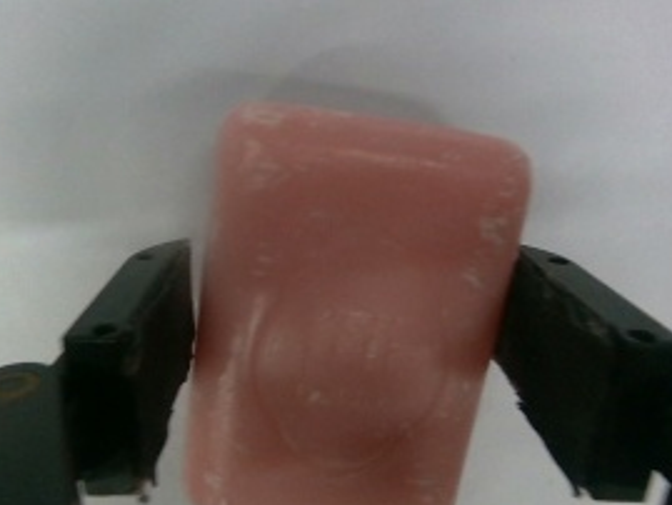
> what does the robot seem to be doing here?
it seems to be grasping or about to grasp the object between its jaws.
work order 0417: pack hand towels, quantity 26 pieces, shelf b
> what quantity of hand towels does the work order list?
26 pieces
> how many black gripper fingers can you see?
two of them
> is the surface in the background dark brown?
no, the background surface is a pale whitish grey.
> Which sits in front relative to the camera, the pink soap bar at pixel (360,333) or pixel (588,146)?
the pink soap bar at pixel (360,333)
